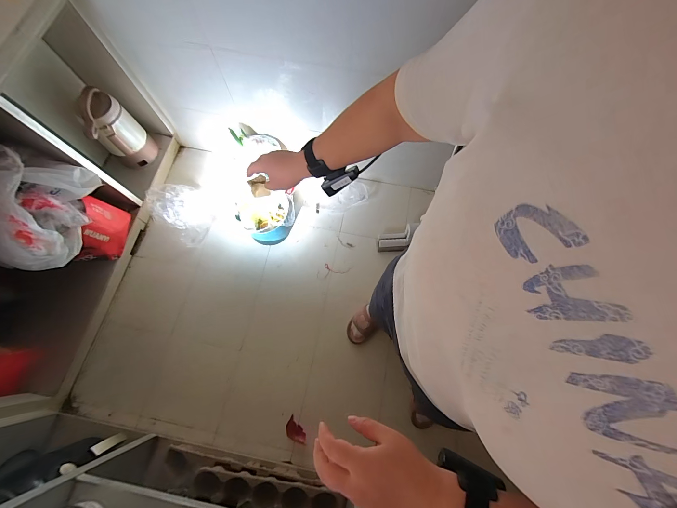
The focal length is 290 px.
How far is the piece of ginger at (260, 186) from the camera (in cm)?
62.3
